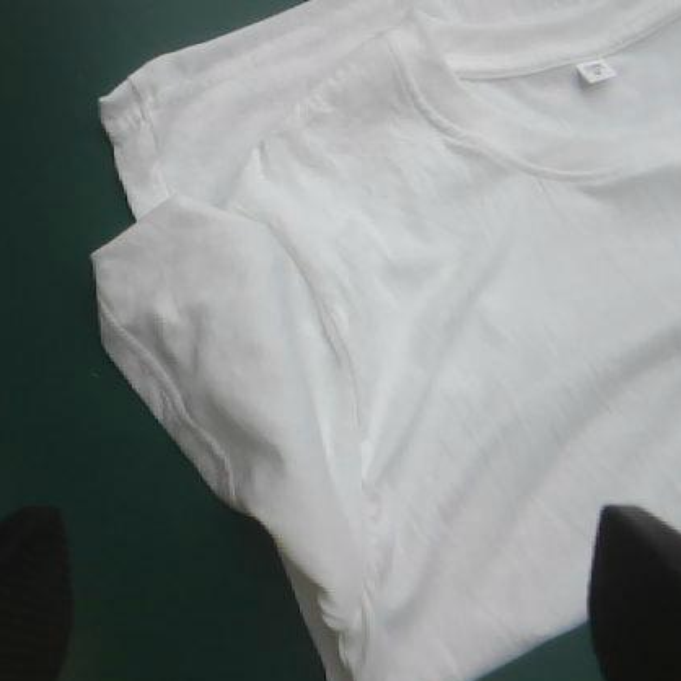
In the left-right direction, the white T-shirt at x=500, y=297 is displaced from the claw by 78 millimetres right.
The approach-axis offset between the TCP and the white T-shirt at x=500, y=297 is 245 millimetres.
